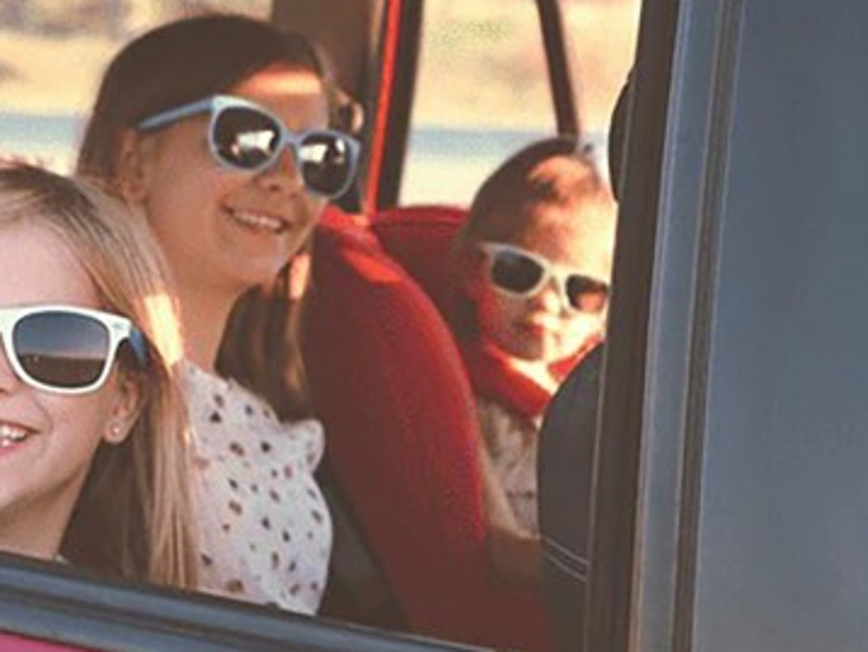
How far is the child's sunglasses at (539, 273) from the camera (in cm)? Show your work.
Edges: (482, 263), (610, 299)
True size ≈ 18.3 cm
Size in pixels = √((610 − 482)² + (299 − 263)²) = 133 px
Focal length ≈ 2850 px
Distance = focal length × true size / size in pixels = 2850 × 18.3 / 133 = 392.1 cm
